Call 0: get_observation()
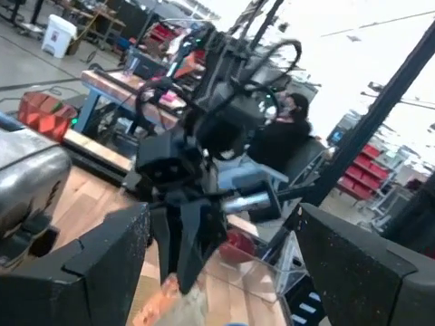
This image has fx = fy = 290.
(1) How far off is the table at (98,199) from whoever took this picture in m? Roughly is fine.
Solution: 0.61m
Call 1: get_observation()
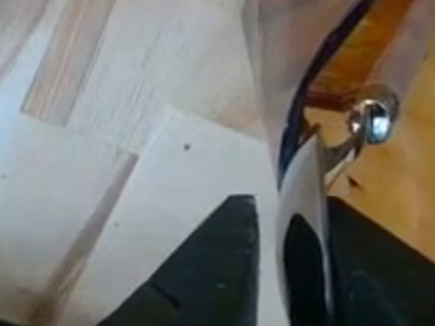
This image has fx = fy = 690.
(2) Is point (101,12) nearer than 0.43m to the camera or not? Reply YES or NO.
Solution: YES
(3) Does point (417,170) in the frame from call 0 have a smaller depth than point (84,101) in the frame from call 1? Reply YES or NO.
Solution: NO
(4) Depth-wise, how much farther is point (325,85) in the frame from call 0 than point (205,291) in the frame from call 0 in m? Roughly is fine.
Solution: 4.09m
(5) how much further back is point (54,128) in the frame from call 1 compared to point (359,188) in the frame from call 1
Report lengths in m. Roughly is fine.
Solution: 0.07m
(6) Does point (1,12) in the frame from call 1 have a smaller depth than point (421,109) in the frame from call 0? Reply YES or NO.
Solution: YES
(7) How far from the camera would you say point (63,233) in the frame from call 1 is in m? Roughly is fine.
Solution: 0.26m
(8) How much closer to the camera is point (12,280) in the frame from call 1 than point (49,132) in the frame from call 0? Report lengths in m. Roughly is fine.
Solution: 0.25m
